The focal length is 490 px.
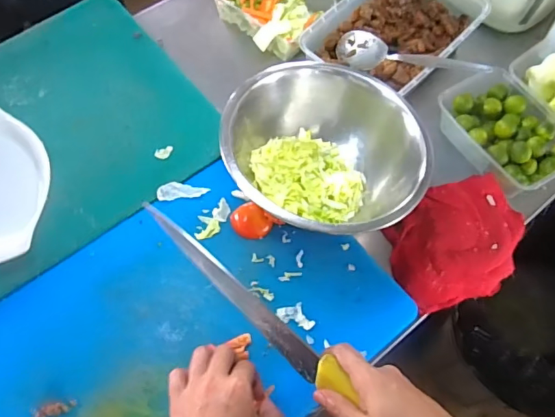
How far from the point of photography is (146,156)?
617 millimetres

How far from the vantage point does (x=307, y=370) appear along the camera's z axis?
1.545 ft

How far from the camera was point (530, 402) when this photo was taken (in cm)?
86.4

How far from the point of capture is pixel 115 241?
0.57 metres

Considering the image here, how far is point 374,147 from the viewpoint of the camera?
1.869ft

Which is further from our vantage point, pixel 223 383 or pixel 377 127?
pixel 377 127

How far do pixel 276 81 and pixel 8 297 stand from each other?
0.38 m

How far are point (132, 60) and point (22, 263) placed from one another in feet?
1.03

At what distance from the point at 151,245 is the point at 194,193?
0.08 metres

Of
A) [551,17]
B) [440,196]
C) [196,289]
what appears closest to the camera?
[196,289]

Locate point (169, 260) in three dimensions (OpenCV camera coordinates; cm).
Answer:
(-12.5, 6.1, 56.8)

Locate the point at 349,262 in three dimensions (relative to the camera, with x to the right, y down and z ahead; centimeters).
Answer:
(8.4, 6.2, 56.5)

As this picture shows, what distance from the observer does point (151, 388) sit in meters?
0.50

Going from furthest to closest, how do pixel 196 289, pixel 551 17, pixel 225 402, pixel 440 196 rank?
pixel 551 17 → pixel 440 196 → pixel 196 289 → pixel 225 402

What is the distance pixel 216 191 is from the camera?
601 mm

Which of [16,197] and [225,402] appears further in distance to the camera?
[16,197]

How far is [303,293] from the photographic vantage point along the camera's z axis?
552 mm

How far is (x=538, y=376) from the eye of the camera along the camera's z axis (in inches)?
32.68

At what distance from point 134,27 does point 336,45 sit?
291 millimetres

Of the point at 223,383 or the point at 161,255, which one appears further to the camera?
the point at 161,255

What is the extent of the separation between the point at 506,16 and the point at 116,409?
2.427ft

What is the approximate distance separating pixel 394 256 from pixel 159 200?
29.1 cm

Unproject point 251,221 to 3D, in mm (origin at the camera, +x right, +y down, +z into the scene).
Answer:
(-31, 16, 581)
